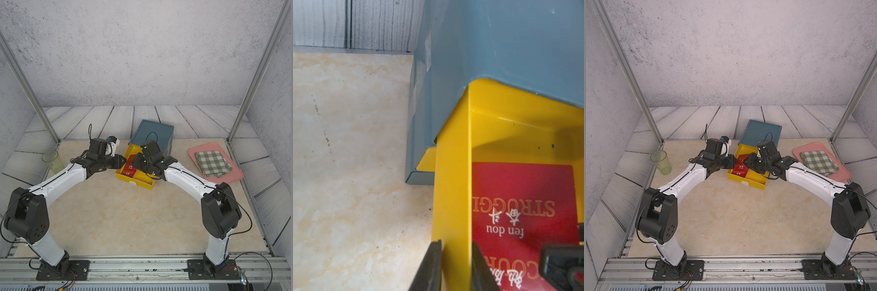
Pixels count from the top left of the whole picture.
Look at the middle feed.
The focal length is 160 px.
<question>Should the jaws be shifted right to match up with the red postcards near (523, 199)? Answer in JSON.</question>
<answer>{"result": true}</answer>
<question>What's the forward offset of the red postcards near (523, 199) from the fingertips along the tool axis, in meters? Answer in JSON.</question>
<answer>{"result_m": 0.041}</answer>
